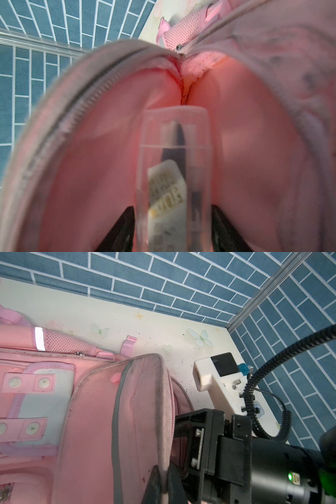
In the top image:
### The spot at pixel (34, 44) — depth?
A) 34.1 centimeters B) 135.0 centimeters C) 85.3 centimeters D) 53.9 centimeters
D

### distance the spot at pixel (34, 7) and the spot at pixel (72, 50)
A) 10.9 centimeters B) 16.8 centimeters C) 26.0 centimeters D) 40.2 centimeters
B

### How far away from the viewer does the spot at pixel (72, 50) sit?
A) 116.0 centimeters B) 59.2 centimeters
B

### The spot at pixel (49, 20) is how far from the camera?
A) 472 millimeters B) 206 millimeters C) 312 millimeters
A

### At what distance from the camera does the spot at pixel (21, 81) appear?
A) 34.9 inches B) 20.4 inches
B

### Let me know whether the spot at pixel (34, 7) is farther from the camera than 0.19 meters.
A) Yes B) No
A

